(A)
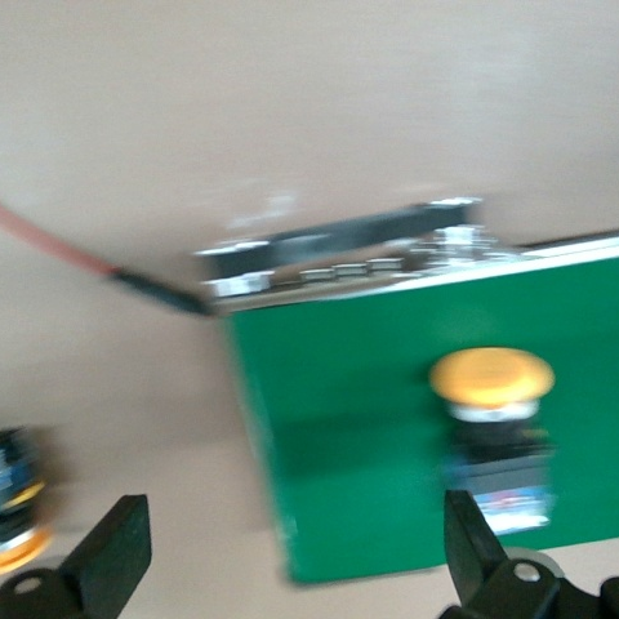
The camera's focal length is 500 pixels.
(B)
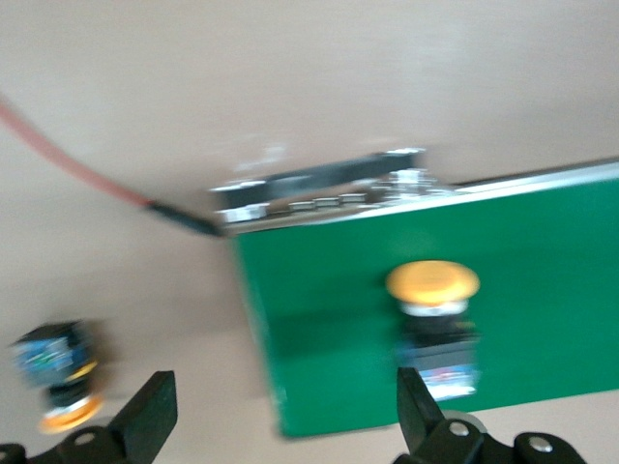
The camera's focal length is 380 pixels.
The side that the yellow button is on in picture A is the right.
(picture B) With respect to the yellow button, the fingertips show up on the left side of the frame.
